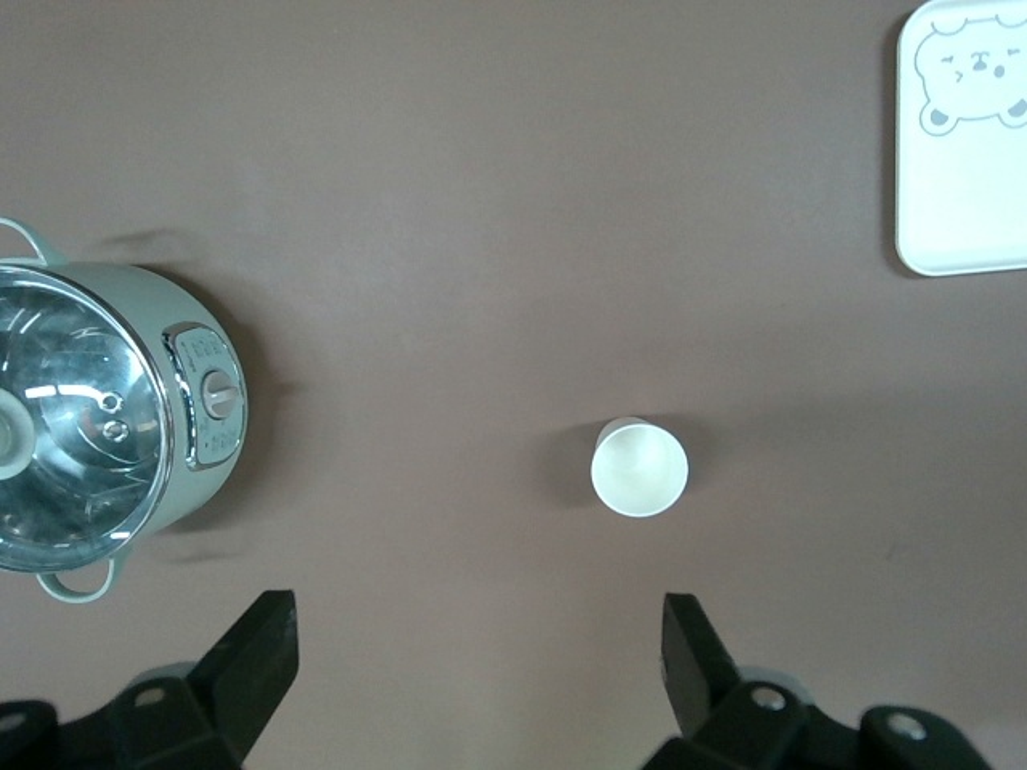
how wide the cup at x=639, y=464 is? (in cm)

approximately 8 centimetres

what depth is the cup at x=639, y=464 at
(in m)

approximately 0.50 metres

